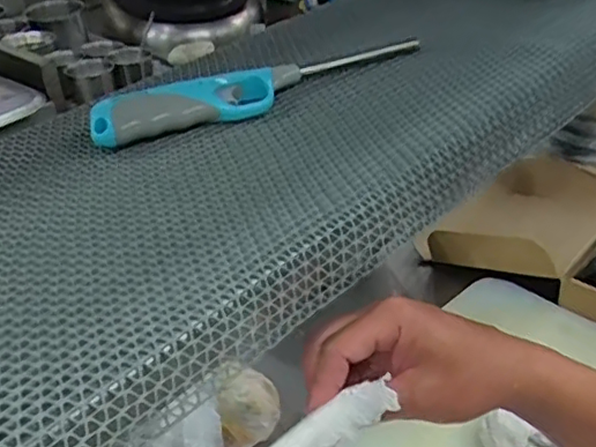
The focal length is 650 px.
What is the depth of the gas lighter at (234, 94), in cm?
46.6
